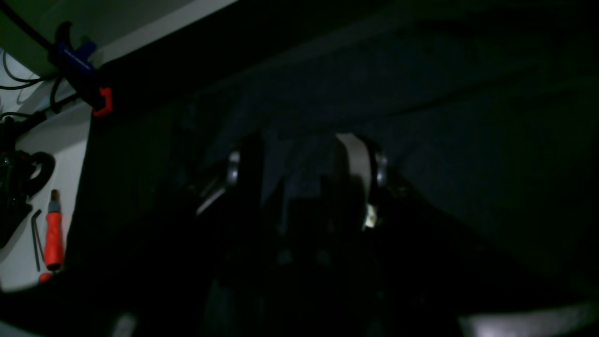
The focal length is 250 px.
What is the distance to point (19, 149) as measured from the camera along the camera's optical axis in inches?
17.84

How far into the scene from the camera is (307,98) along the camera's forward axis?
0.290m

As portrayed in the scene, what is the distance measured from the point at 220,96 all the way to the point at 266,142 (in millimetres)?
110

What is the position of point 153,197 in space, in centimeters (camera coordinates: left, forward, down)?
(18.1, 30.3, 3.1)

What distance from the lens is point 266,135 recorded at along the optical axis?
0.289 meters

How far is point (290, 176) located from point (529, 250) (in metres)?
0.197

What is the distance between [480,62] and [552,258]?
17.4cm

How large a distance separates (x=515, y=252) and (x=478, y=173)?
62 mm

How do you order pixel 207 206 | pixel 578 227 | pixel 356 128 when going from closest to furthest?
pixel 207 206 < pixel 578 227 < pixel 356 128

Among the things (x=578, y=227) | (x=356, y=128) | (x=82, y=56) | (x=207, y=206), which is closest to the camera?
(x=207, y=206)

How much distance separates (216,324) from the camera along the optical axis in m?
0.223

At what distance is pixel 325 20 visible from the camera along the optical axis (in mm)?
328

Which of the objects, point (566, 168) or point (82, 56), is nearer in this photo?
point (566, 168)

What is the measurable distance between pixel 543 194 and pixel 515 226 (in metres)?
0.032

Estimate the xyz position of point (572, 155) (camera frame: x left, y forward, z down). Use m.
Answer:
(-0.200, 0.186, -0.012)

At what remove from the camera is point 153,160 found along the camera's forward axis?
1.074ft

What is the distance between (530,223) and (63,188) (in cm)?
53.8

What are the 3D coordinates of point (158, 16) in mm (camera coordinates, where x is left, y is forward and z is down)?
(266, 459, -283)

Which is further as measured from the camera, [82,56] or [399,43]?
[82,56]

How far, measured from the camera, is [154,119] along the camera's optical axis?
1.178ft

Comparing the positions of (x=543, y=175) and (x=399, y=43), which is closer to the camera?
(x=543, y=175)

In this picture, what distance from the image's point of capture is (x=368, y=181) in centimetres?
7.9

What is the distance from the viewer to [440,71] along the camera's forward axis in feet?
0.811
